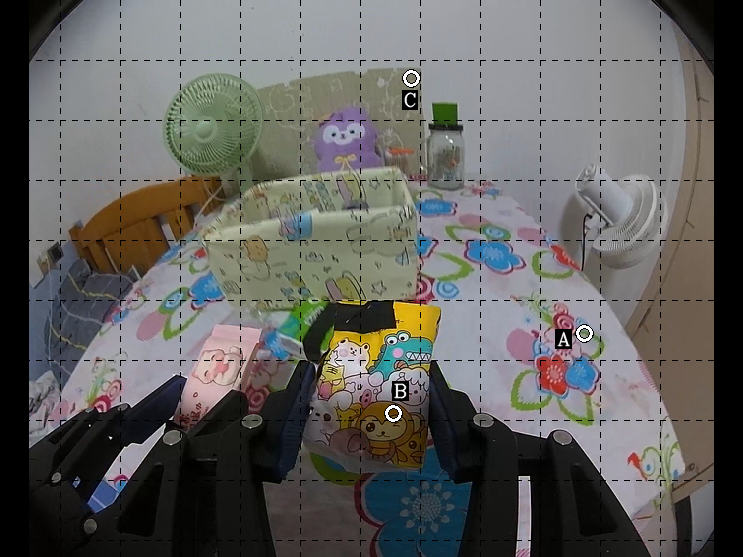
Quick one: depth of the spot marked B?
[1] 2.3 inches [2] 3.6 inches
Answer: 2
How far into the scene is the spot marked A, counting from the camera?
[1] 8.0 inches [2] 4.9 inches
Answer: 1
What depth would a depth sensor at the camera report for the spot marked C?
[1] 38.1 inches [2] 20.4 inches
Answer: 2
